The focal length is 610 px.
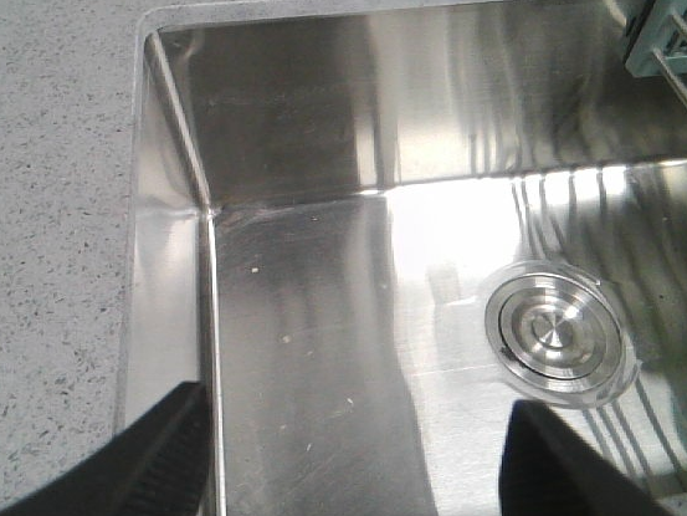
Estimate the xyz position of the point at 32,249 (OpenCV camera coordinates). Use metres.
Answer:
(-0.147, -0.004, 0.286)

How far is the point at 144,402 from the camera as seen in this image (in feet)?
0.92

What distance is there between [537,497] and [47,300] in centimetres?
23.8

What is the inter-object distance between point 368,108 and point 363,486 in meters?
0.29

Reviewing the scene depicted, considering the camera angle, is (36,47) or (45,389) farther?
(36,47)

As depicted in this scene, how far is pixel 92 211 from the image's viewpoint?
0.30 metres

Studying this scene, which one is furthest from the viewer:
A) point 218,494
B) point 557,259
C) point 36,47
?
point 557,259

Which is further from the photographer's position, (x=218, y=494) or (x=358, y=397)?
(x=358, y=397)

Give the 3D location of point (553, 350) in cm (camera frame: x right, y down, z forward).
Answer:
(17.1, 7.5, 50.3)

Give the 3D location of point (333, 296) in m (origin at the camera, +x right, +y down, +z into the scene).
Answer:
(-0.008, 0.032, 0.510)

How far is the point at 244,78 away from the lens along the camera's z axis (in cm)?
44.1

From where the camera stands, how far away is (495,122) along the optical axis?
53.2 centimetres

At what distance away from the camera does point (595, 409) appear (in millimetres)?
478

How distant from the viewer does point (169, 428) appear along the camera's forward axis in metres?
0.09

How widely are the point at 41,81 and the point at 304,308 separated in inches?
9.99

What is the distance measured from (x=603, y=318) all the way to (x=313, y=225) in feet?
0.85

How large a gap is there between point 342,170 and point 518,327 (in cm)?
20.2

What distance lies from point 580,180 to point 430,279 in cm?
19.0

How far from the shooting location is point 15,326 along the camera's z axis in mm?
264

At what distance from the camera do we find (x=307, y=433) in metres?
0.45

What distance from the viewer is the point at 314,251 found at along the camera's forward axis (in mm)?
531

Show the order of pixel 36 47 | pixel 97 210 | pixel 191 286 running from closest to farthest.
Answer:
pixel 97 210, pixel 36 47, pixel 191 286
